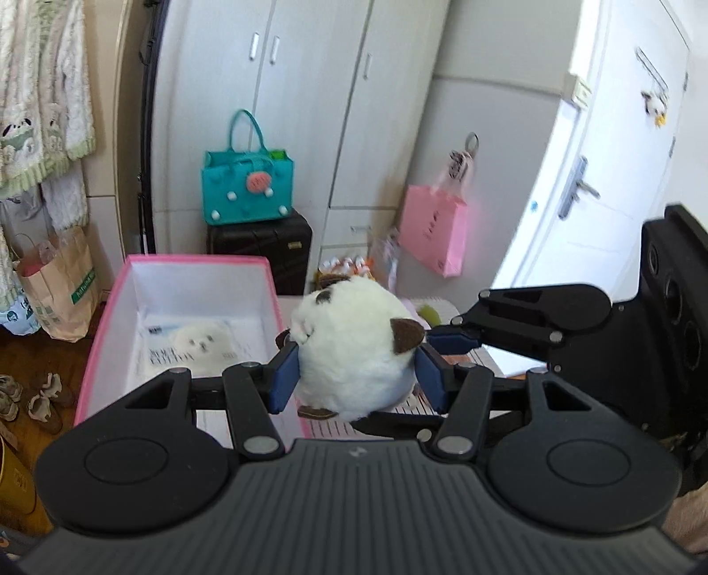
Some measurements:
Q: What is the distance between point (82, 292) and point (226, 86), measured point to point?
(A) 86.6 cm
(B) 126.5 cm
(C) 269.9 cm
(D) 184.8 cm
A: A
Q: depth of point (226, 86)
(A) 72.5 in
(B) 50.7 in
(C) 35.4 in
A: C
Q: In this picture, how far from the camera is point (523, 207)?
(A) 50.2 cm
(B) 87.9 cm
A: B
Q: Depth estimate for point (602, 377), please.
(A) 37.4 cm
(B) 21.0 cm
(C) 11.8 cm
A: C
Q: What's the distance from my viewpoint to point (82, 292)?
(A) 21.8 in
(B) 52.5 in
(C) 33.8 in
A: C
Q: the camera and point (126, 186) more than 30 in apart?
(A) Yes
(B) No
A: A
